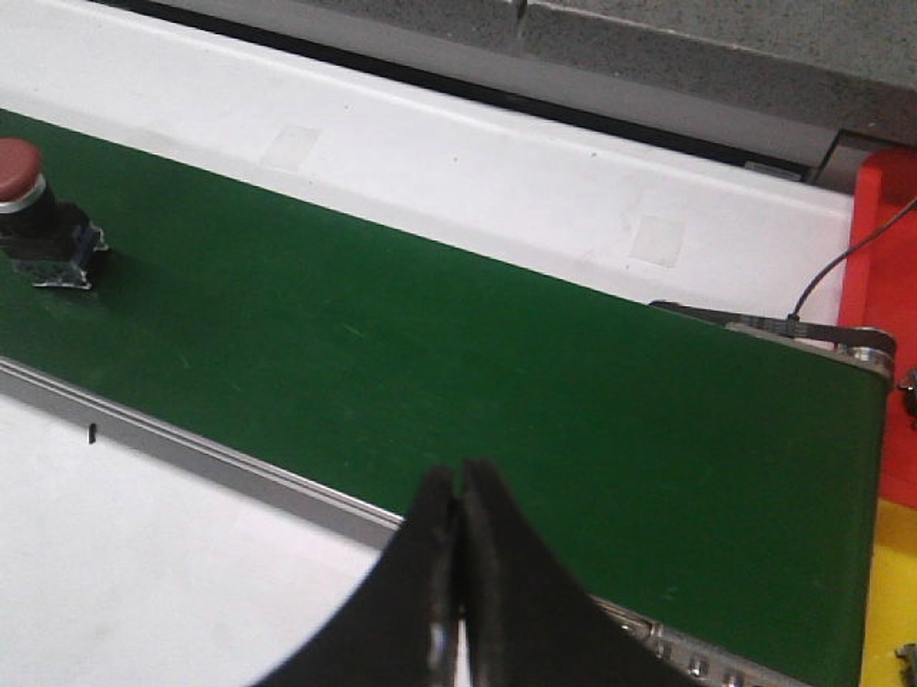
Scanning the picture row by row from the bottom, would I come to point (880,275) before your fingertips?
no
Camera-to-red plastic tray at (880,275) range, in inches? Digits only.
17.7
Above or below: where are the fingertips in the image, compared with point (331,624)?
above
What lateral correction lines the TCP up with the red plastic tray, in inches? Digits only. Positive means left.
-10.4
